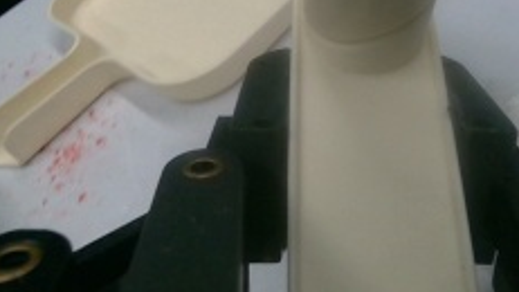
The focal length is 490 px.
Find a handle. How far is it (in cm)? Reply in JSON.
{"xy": [19, 126], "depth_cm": 24.6}
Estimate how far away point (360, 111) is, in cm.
8.5
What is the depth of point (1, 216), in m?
0.236
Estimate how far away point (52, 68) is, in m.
0.274
